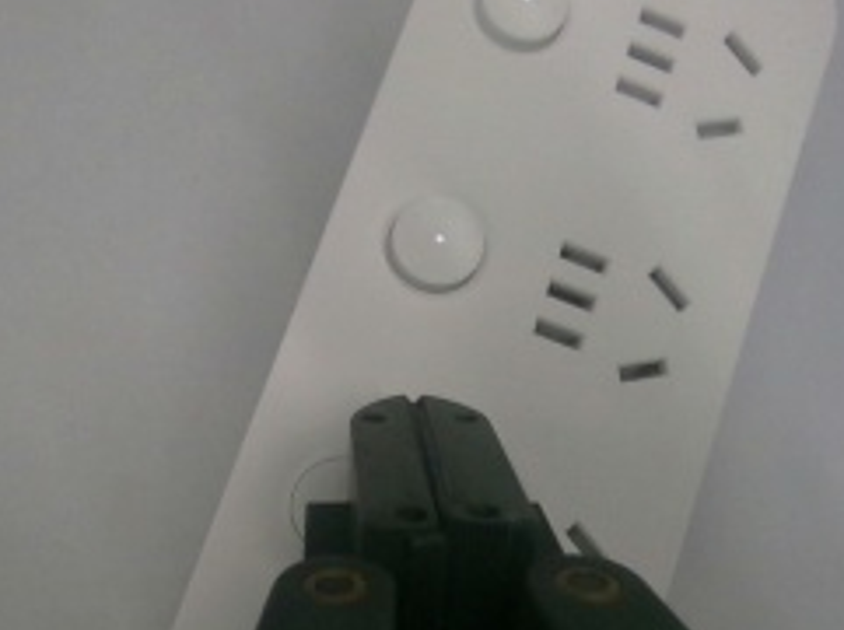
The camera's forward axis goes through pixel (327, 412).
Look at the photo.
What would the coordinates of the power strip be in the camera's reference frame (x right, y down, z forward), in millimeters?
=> (32, -22, 116)
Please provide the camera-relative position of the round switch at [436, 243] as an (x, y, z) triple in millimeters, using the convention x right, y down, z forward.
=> (16, -25, 114)
